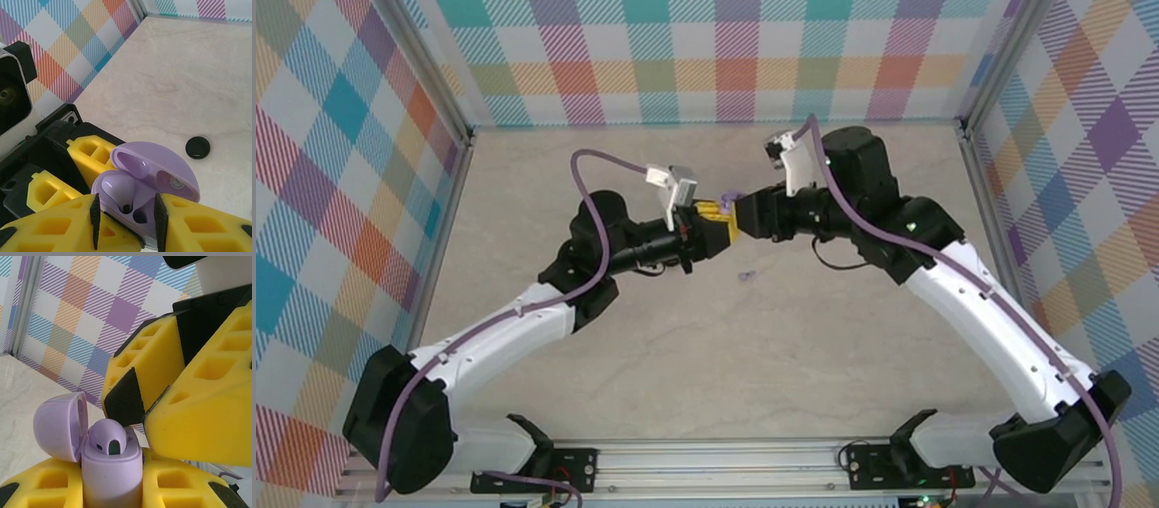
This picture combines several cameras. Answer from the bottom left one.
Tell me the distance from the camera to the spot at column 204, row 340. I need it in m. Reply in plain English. I'd estimate 0.127 m.
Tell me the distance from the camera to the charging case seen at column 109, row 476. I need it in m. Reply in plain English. I'd estimate 0.057 m.
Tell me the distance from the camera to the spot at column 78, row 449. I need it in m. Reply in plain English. I'd estimate 0.066 m.
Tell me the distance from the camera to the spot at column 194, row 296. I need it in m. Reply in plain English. I'd estimate 0.595 m.
